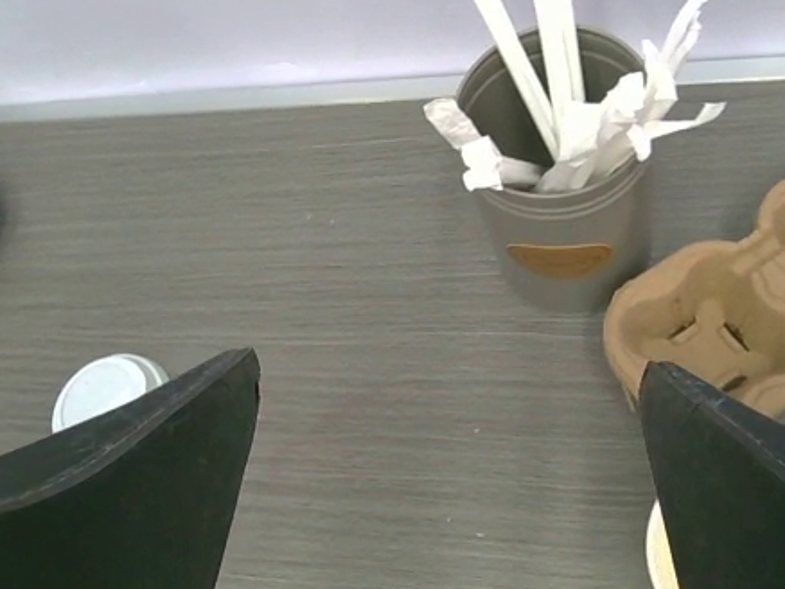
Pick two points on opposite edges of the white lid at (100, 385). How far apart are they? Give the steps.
Actual size ≈ 7.8 cm
Edge pixels: (56, 404), (154, 364)
Size in the image = √((154 - 56)² + (404 - 364)²) = 106 px
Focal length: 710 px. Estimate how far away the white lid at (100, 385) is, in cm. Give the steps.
Distance from the camera = focal length × actual size / size in the image = 710 × 7.8 / 106 = 52.2 cm
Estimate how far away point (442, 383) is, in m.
0.468
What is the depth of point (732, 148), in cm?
49.6
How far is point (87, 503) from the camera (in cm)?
8.2
